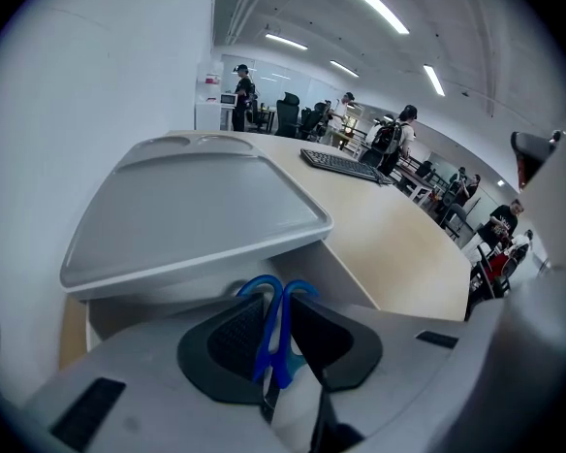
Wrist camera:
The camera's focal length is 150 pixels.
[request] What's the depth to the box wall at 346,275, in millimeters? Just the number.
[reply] 104
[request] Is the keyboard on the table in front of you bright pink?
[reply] No, the keyboard on the table is black or dark grey.
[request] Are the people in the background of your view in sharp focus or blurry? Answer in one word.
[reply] Blurry
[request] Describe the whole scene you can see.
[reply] Your gripper is at a pair of blue-handled scissors beside a grey-white container with a flat, tilted panel on top, on a light wooden table. A dark keyboard lies farther back on the table. Beyond it is a large white room with strip lights on the ceiling, office chairs, desks and several people.
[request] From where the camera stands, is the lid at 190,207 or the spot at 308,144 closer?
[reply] lid at 190,207
